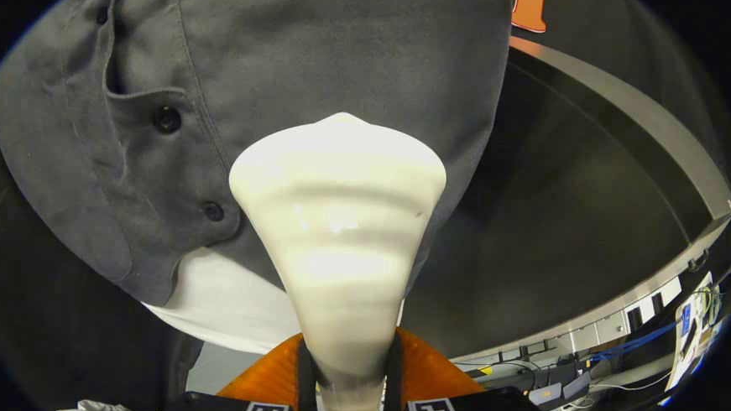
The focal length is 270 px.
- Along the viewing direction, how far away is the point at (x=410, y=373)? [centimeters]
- 9.4 centimeters
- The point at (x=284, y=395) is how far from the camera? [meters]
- 0.076 meters
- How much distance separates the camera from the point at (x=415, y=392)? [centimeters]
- 8.0 centimeters
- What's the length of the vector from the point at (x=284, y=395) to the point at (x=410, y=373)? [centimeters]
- 5.4 centimeters
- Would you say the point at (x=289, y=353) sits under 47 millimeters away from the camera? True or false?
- false
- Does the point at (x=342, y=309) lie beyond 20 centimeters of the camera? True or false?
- false
